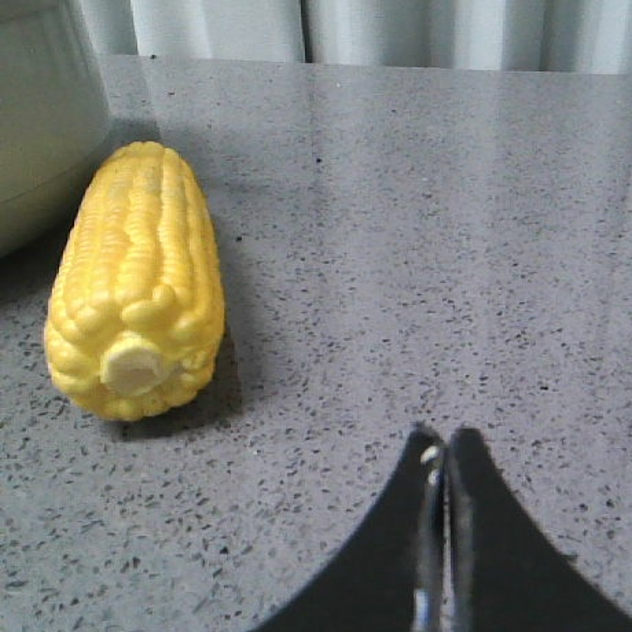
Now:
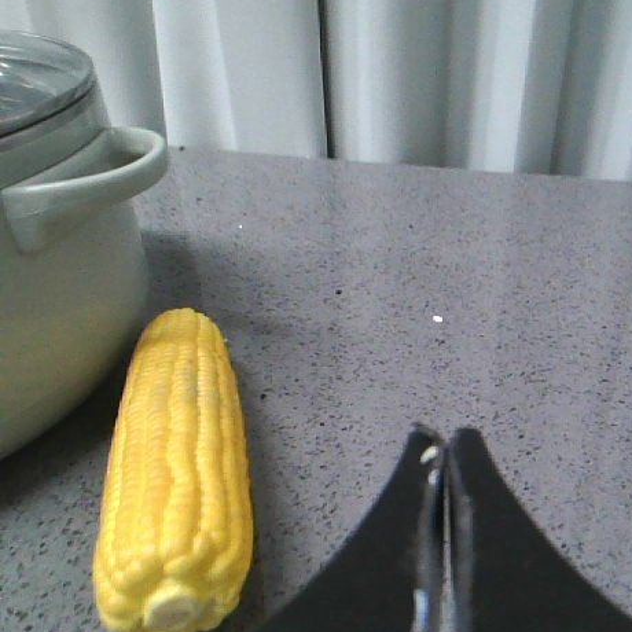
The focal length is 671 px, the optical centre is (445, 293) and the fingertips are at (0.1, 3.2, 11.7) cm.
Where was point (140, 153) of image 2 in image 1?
out of view
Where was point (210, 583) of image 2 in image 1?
[176, 342]
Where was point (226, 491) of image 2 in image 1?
[191, 262]
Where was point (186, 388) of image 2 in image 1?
[147, 183]
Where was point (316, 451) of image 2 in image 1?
[297, 279]
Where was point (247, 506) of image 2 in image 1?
[218, 286]
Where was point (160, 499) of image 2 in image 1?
[115, 254]
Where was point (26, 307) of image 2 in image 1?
out of view
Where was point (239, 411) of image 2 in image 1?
[209, 221]
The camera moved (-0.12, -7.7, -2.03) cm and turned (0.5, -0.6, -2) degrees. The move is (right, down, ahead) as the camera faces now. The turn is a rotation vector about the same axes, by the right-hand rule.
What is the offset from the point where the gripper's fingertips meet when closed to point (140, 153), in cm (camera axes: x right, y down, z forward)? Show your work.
Match in image 1: out of view, so can't triangulate
Depth by eye ≈ 28.5 cm
Right of the camera ≈ -12.8 cm
Down from the camera ≈ -5.9 cm
From the fingertips = (right, down, depth) − fingertips = (-12.8, -5.9, 28.5) − (0.1, 3.2, 11.7) = (-12.9, -9.1, 16.8) cm
Would closing now pinch that exact spot? no
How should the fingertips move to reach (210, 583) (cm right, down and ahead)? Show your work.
Match in image 1: (176, 342)
Lens distortion: small
Without the rotation = (176, 342) rotated by (-0.5, 0.6, 2) degrees = (182, 338)
Shift in y = 338 − 583 = -245 px
Pixels from centre = 338 − 293 = 45 px
Depth = (focal length × move down − pixels from centre × move ahead) / shift = (671 × (-7.7) − 45 × (-2.03)) / (-245) = (-5166.7 − (-91.35)) / (-245) = -5075.35 / (-245) = 20.7 cm
Right of the camera ≈ -7.1 cm
Down from the camera ≈ 8.8 cm
From the fingertips = (right, down, depth) − fingertips = (-7.1, 8.8, 20.7) − (0.1, 3.2, 11.7) = (-7.2, 5.6, 9.0) cm
Would closing now pinch that exact spot? no
